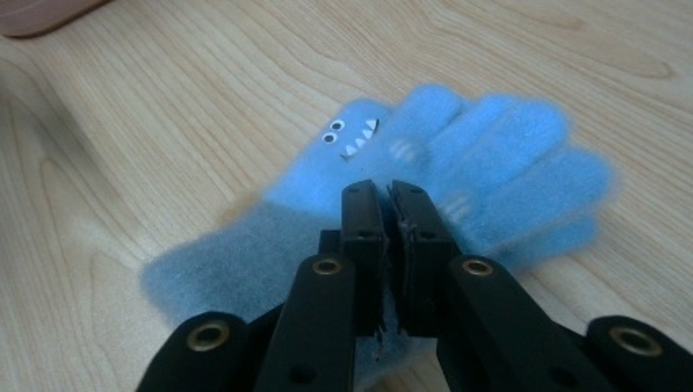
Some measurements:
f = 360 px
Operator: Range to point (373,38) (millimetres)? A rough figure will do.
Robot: 171mm
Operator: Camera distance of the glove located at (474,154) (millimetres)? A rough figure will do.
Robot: 102mm
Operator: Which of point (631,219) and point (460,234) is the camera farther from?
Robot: point (631,219)
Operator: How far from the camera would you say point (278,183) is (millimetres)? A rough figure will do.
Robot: 111mm
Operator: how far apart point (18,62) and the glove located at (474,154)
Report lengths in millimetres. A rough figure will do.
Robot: 234mm
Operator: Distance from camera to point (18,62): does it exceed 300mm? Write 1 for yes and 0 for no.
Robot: 0
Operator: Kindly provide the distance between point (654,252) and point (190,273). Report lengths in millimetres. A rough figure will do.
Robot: 150mm
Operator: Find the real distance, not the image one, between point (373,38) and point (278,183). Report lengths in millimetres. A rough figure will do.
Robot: 100mm
